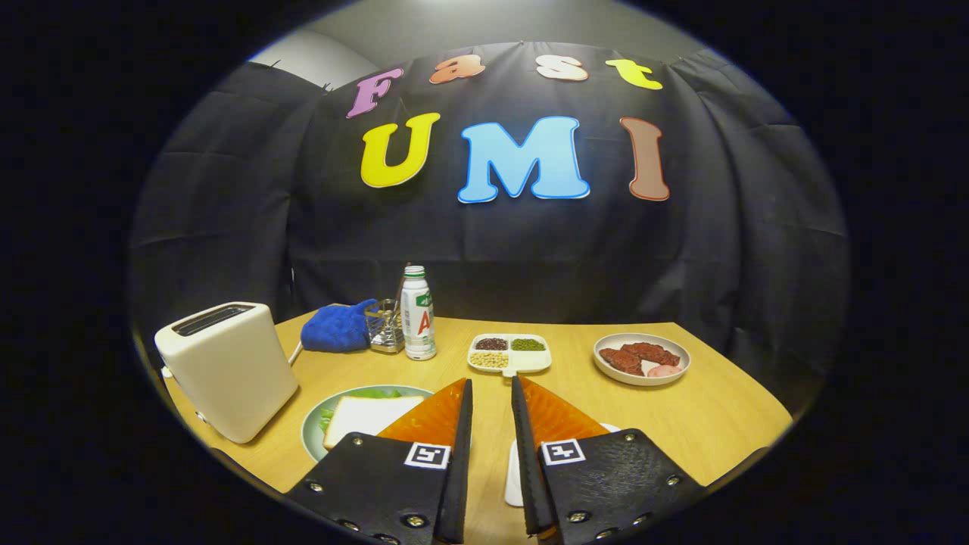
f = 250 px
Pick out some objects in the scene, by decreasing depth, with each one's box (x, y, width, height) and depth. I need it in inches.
blue letter M: [458, 117, 132, 86]; 22.6 in
white bowl: [594, 333, 96, 53]; 19.4 in
metal wire rack: [364, 299, 39, 54]; 18.2 in
white divided dish: [467, 334, 85, 43]; 17.2 in
blue cloth: [301, 299, 75, 54]; 17.0 in
white bottle: [400, 266, 36, 94]; 16.9 in
red meat slice: [622, 342, 58, 24]; 16.0 in
red meat slice: [600, 348, 44, 28]; 15.8 in

